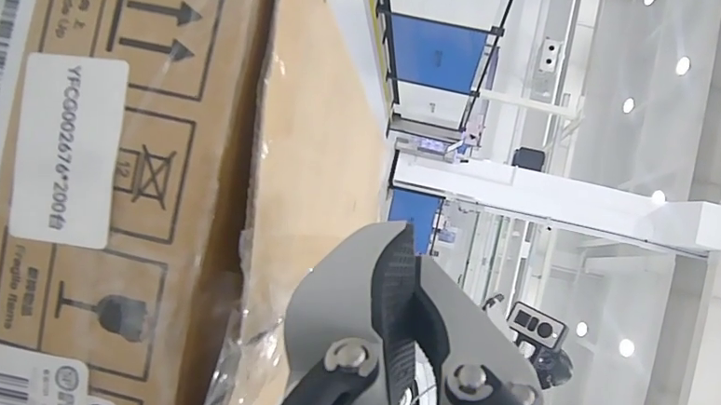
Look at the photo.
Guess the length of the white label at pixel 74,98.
I make the white label at pixel 74,98 about 4.8cm.

